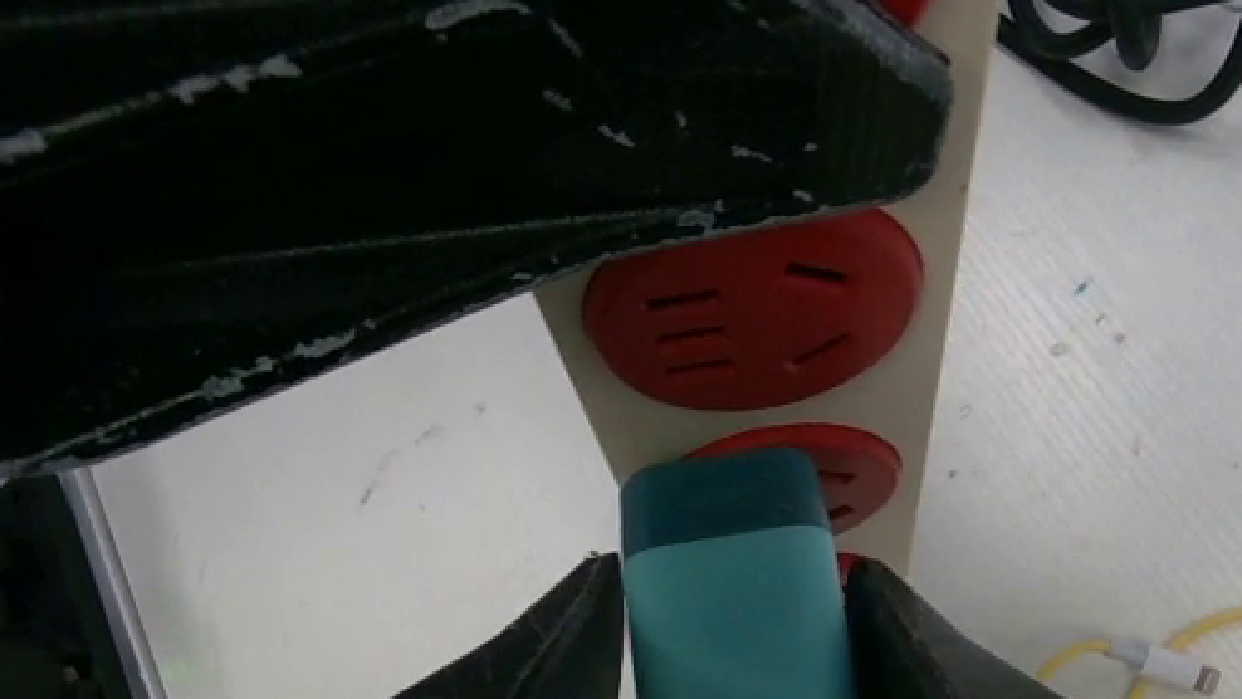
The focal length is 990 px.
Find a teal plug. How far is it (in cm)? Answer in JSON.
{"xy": [735, 599], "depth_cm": 11.9}
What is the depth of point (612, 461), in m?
0.131
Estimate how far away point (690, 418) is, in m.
0.121
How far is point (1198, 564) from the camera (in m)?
0.253
